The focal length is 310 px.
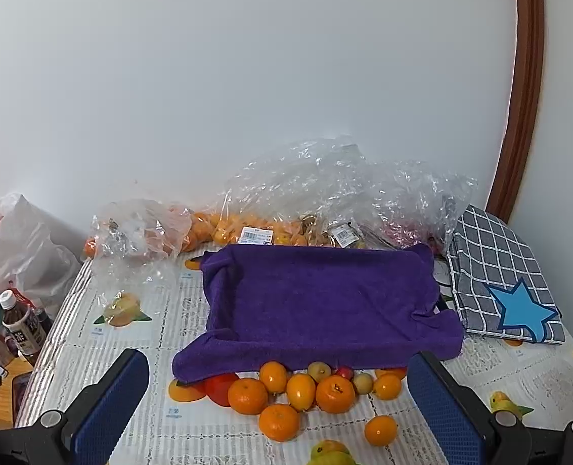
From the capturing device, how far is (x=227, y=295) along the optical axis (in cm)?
42.0

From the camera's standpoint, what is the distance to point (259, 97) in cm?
55.0

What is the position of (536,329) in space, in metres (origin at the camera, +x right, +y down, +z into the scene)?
(0.419, 0.147, 0.376)

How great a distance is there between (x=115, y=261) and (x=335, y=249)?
0.352m

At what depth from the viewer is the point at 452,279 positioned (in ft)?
1.576

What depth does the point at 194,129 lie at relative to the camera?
557 mm

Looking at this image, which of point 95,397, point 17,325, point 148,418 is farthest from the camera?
point 17,325

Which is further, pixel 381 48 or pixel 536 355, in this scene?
pixel 381 48

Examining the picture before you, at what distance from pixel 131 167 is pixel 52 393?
0.449 meters

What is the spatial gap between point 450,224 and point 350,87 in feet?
1.061

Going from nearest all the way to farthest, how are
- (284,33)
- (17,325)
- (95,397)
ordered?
(95,397) < (17,325) < (284,33)

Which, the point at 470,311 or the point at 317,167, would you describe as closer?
the point at 470,311

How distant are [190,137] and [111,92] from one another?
193 millimetres

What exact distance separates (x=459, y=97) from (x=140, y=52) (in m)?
0.677

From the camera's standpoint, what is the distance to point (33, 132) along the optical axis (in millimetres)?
481

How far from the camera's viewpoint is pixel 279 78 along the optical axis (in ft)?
1.764

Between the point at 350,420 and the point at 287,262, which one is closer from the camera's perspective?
the point at 350,420

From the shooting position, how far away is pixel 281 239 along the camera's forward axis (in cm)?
54.1

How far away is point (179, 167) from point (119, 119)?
161 millimetres

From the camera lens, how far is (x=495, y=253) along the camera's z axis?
1.718 feet

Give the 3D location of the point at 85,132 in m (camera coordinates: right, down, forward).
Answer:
(-0.401, -0.214, 0.513)

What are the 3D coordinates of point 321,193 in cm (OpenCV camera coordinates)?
(6.8, -7.6, 59.4)

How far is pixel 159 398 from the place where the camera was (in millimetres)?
288
